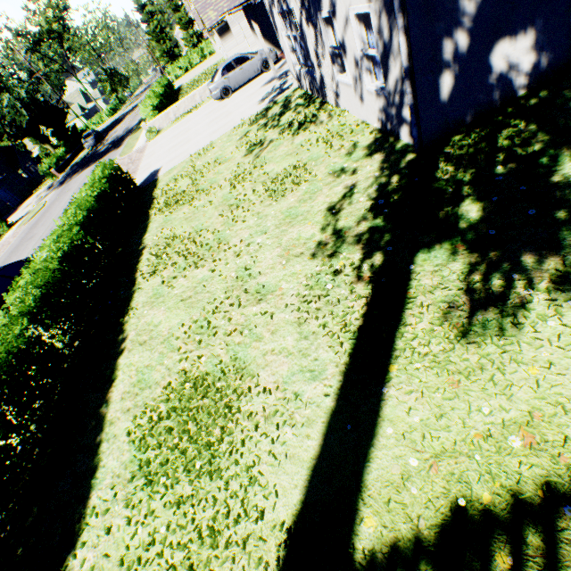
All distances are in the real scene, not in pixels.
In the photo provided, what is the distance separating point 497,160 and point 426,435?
476cm

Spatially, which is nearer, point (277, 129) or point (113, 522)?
point (113, 522)

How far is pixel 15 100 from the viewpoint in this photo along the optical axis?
3409 centimetres

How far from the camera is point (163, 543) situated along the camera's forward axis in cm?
355

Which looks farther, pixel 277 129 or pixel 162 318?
pixel 277 129

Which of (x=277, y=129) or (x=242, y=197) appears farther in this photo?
(x=277, y=129)

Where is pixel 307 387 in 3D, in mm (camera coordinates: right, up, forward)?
(307, -1437, 4016)

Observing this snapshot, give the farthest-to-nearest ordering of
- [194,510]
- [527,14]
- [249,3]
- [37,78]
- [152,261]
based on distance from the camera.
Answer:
[37,78] > [249,3] > [152,261] > [527,14] > [194,510]

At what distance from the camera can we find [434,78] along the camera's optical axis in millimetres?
5250

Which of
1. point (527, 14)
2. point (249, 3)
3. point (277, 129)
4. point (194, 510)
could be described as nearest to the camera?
point (194, 510)

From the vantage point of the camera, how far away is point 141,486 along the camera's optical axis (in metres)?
4.22

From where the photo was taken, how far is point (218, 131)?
1477 centimetres

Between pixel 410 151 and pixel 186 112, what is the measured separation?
2202 cm

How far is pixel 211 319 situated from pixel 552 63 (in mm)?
8423

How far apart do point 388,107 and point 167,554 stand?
8.87 meters

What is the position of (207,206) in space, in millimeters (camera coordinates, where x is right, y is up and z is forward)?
(-2587, 2617, 9461)

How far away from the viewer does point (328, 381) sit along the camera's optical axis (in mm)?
3932

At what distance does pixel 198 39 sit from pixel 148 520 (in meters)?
77.1

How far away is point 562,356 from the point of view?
2971 millimetres

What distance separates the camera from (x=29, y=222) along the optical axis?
24031mm

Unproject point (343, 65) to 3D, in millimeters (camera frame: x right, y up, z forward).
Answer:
(1820, 6957, 9031)

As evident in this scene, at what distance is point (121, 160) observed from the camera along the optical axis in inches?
893

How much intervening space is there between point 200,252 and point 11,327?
425 centimetres
